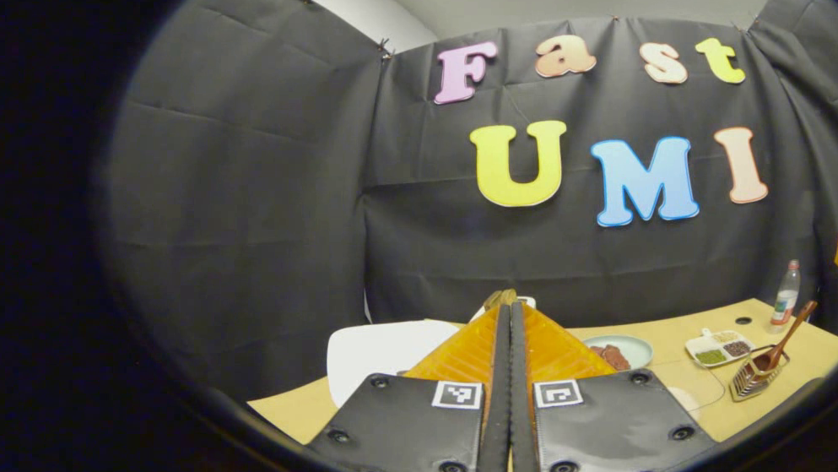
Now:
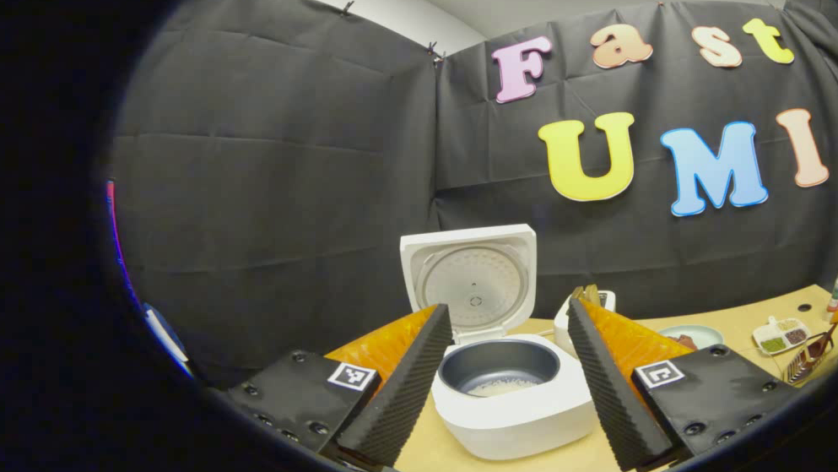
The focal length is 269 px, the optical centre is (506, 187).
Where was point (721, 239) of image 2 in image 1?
[649, 251]
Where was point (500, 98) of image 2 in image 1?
[438, 99]
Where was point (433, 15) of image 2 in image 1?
[394, 13]
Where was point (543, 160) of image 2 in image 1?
[471, 163]
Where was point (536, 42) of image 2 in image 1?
[482, 47]
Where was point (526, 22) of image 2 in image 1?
[479, 26]
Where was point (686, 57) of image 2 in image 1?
[630, 71]
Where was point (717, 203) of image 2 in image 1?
[645, 215]
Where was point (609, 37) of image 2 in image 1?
[556, 47]
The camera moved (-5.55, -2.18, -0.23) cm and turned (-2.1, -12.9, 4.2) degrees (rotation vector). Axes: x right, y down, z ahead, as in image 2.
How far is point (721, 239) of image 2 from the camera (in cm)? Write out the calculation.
Match in image 1: (649, 251)
Lens distortion: too large to triangulate
Depth by eye ≈ 64.4 cm
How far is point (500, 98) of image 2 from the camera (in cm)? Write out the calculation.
Match in image 1: (438, 99)
Lens distortion: too large to triangulate
Depth by eye ≈ 116.3 cm
